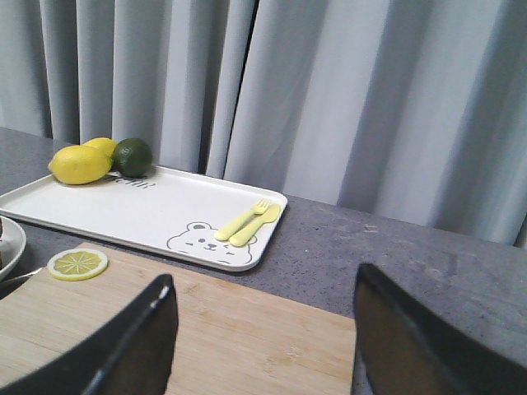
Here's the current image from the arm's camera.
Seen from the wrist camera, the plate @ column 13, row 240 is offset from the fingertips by 0.28 m to the left.
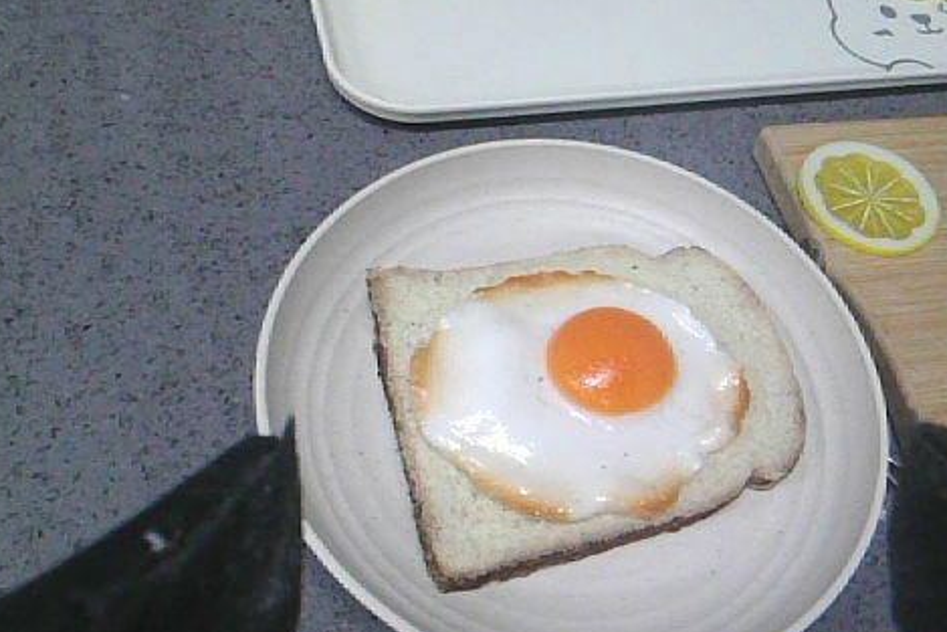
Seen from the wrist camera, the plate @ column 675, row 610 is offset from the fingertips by 0.03 m to the right.
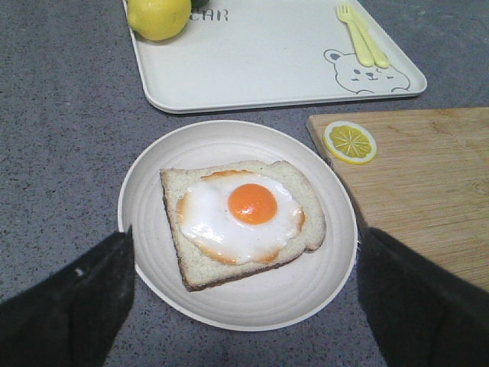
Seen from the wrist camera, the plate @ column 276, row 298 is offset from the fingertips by 0.03 m to the right.
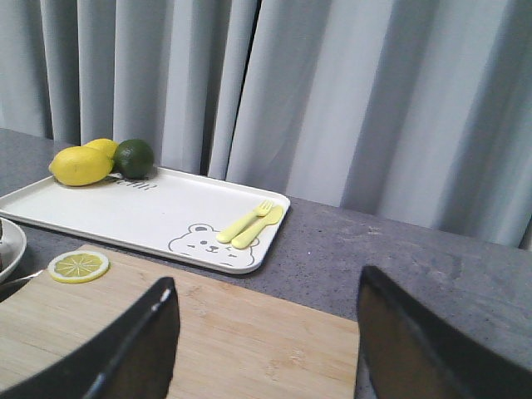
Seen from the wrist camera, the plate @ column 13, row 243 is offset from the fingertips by 0.28 m to the left.
